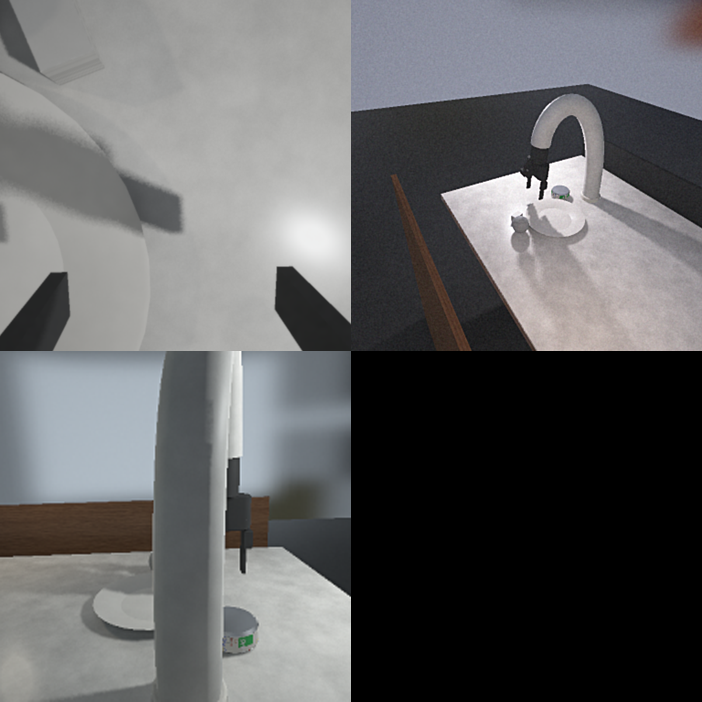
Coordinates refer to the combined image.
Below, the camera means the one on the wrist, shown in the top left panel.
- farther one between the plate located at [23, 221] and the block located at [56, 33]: the plate
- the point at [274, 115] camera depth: 170 mm
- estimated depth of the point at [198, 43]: 164 mm
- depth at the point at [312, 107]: 171 mm
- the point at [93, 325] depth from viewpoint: 163 mm
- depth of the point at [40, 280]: 166 mm
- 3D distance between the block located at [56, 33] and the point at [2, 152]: 70 mm
